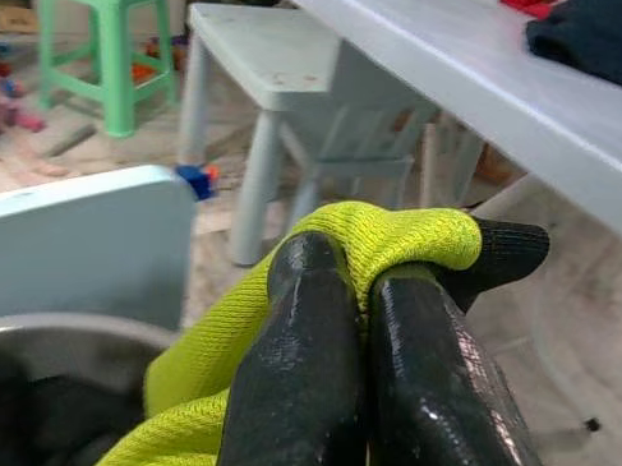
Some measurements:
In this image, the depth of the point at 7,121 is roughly 52.0 inches.
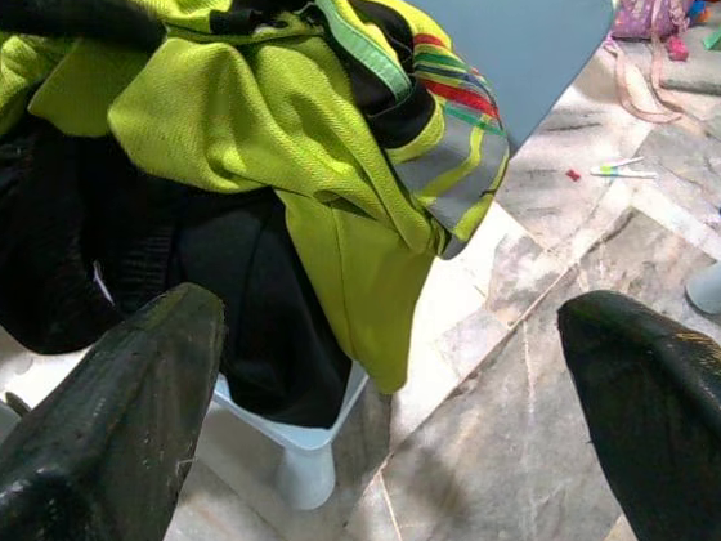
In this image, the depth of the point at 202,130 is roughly 9.0 inches.
